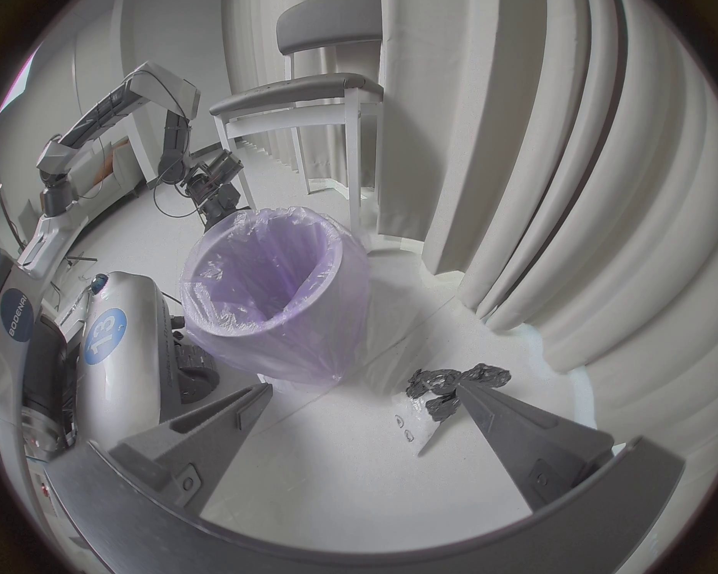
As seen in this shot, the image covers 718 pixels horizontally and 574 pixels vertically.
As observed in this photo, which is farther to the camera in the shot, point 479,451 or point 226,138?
point 226,138

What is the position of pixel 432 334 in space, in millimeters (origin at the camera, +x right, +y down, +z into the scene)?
(166, 107, 427)

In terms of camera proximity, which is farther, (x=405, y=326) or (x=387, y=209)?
(x=387, y=209)

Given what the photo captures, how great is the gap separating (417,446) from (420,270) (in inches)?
16.86

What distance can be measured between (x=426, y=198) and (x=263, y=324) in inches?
19.27

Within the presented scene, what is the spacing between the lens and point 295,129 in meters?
0.63

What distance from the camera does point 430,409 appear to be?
0.22 meters

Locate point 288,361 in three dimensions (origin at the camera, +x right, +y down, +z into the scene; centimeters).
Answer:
(-8.2, 8.7, 21.9)

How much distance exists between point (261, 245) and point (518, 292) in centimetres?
47.6

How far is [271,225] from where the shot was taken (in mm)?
316

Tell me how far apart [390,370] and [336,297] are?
234mm

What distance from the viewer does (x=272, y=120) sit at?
325 millimetres

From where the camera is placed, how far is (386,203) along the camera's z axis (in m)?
0.54

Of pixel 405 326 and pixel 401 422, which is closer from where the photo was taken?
pixel 401 422

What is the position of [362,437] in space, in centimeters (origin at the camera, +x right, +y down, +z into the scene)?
(0.4, 26.9, 30.5)

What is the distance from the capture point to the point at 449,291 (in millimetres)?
501

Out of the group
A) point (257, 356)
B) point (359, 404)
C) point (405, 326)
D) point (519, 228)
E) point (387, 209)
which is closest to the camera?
point (257, 356)

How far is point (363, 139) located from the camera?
676mm

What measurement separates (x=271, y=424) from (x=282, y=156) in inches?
55.66

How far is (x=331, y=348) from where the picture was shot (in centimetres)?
25.8

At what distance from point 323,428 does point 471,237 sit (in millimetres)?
504

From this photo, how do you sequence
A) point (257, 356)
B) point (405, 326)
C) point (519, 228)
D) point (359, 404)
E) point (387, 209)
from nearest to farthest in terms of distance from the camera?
point (257, 356) < point (519, 228) < point (359, 404) < point (405, 326) < point (387, 209)

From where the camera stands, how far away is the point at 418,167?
1.421 ft
